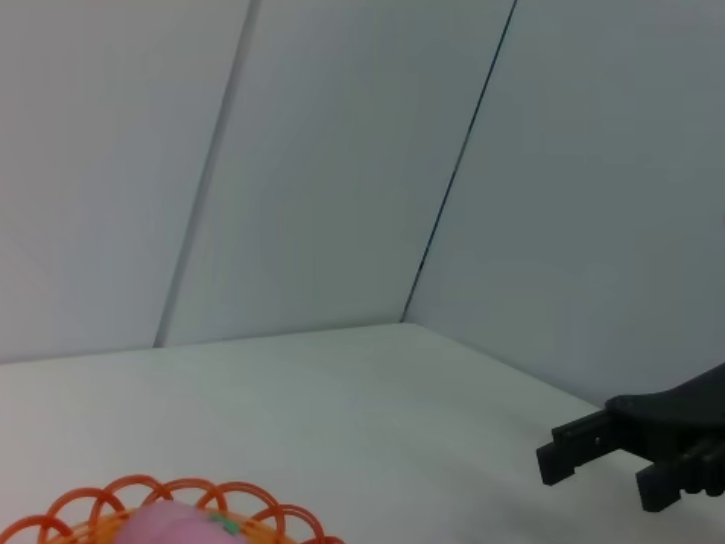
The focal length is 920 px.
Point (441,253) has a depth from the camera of 102.7 centimeters.
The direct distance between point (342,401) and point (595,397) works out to 33.8 centimeters.
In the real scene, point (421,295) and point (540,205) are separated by 17.0 centimeters, point to point.
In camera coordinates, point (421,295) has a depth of 104.4 centimeters.
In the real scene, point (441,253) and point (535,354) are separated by 15.1 centimeters, point to point.
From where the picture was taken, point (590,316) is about 94.8 centimeters away.
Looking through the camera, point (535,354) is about 98.2 centimeters away.
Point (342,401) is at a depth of 73.0 centimeters.
